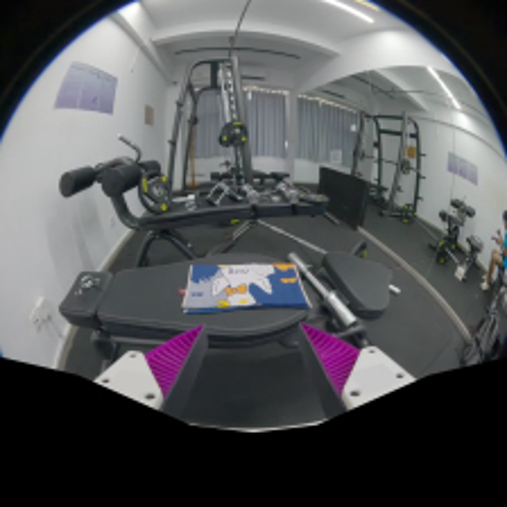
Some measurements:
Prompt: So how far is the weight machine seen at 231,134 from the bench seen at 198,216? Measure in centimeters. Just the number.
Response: 152.0

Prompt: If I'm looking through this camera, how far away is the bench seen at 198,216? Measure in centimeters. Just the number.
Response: 102.5

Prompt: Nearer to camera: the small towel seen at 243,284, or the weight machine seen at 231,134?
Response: small towel

